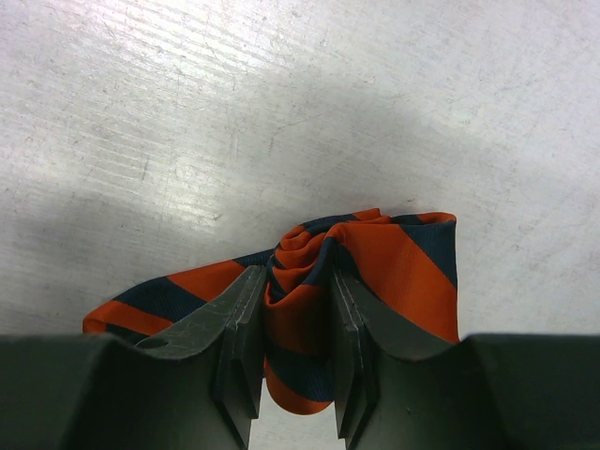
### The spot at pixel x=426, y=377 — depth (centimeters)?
3.0 cm

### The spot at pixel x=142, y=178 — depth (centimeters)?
15.4 cm

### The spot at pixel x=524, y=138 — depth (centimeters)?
16.5 cm

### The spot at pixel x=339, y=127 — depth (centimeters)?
15.6 cm

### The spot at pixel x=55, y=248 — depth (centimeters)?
16.0 cm

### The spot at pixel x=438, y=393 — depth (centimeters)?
3.0 cm

